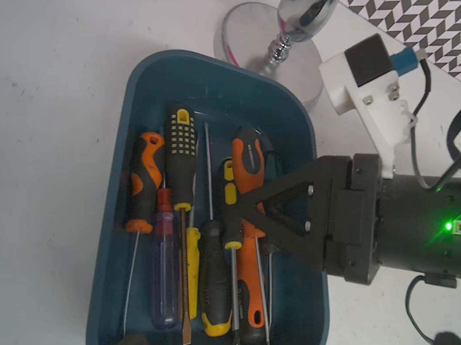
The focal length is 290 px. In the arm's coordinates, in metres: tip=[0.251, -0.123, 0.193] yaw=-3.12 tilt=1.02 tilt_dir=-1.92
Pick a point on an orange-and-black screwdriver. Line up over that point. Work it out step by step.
Orange-and-black screwdriver: at (247, 160)
Spot straight below the gripper: (166, 329)
Error right in the image ≈ 0.048 m
Error up in the image ≈ 0.133 m
Image right, in the arm's axes = (cos(yaw), sin(yaw)) = (cos(-3.12), sin(-3.12)) = (-1.000, -0.022)
Image up, in the arm's axes = (-sin(yaw), cos(yaw)) = (0.022, -1.000)
Move = error right × image right + error up × image up = 0.048 × (-1.000, -0.022) + 0.133 × (0.022, -1.000) = (-0.045, -0.134) m
Target = tip + move = (0.251, -0.123) + (-0.045, -0.134) = (0.206, -0.257) m
Distance to move = √((-0.045)² + (-0.134)²) = 0.141 m
Lined up already (within 0.02 m)? 0.141 ≥ 0.02, so no
